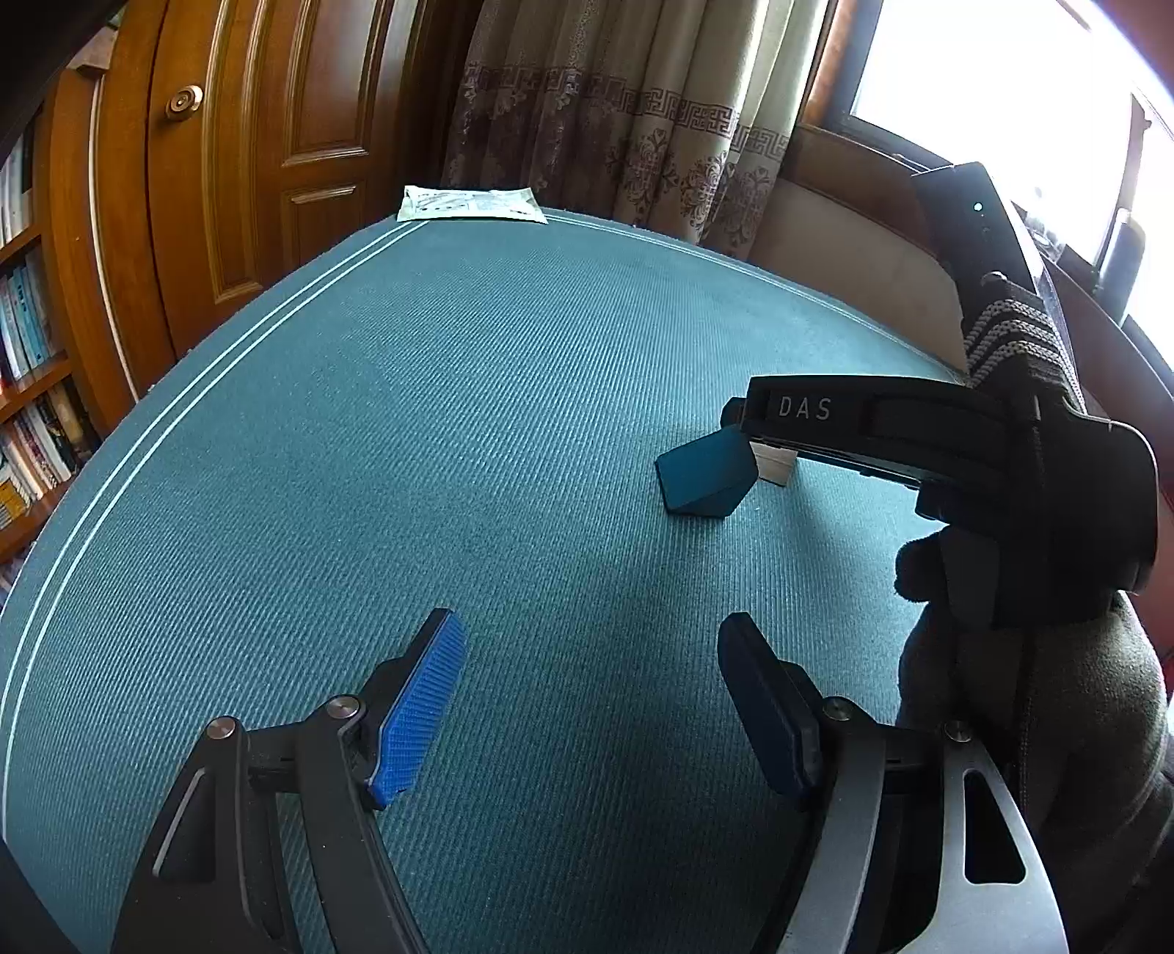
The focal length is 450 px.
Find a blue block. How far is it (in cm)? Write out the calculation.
Location: (706, 475)
Opposite edges: (663, 498), (755, 459)
Apparent span = sqrt((755 - 663)^2 + (498 - 459)^2) = 100 px
Actual span: about 3.8 cm
Depth = focal length * actual span / apparent span = 450 * 3.8 / 100 = 17.1 cm
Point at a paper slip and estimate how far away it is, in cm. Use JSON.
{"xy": [422, 203], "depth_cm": 35.8}
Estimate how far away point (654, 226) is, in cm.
61.2
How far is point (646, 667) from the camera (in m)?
0.128
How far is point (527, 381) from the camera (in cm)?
20.6
